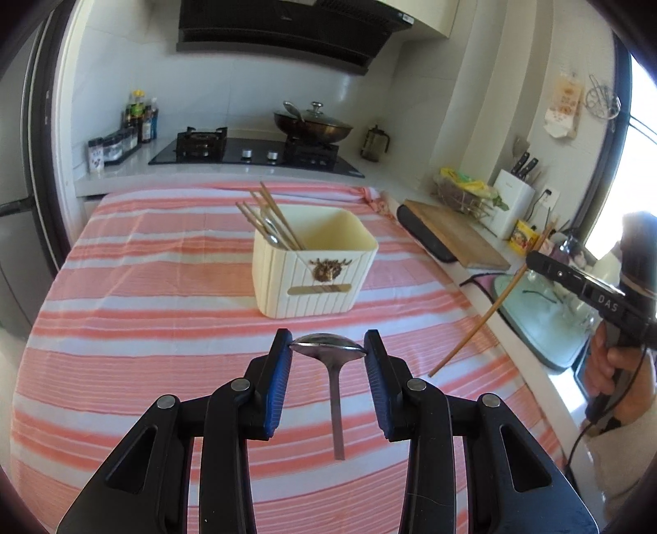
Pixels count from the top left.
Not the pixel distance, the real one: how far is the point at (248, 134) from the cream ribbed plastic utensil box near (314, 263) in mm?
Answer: Around 1030 millimetres
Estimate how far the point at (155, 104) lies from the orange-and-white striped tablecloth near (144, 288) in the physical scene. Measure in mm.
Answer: Around 991 millimetres
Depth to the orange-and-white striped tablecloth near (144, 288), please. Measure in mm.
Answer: Around 330 millimetres
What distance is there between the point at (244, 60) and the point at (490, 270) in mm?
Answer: Around 1249 millimetres
